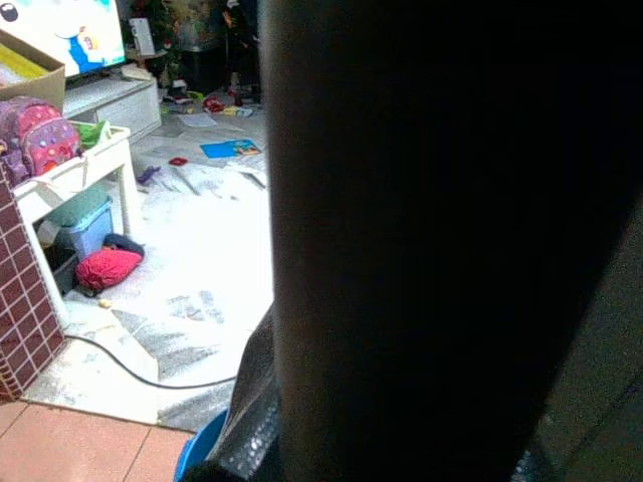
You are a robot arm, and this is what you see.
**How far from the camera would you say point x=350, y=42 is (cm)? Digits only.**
5.6

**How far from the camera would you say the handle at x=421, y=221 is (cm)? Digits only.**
5.9

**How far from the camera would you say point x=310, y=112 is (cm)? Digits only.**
6.0

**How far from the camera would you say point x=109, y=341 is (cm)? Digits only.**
106.1

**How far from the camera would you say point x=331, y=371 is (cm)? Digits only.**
6.7

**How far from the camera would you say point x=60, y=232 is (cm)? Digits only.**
116.9

